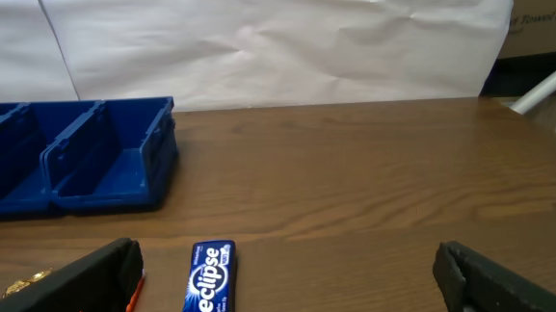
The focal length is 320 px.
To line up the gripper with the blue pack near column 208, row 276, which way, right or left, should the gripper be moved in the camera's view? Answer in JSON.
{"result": "left"}
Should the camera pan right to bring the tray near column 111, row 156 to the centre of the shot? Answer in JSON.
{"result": "no"}
